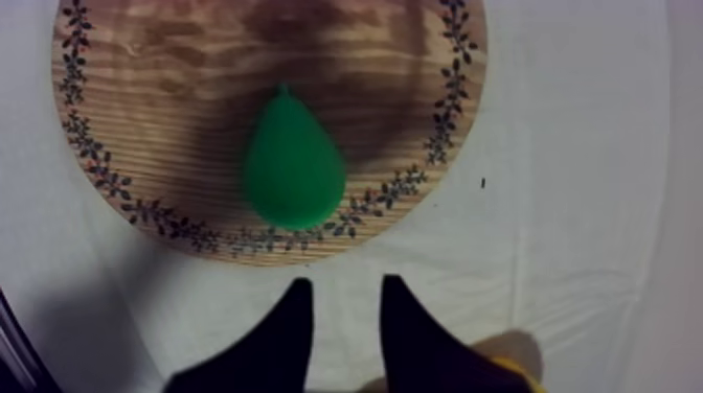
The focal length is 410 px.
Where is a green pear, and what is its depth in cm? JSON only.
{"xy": [292, 172], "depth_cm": 21.8}
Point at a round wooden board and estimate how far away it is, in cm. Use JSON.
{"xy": [104, 178], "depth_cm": 23.7}
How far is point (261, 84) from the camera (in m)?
0.251
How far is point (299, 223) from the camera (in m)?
0.226
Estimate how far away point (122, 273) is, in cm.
27.0
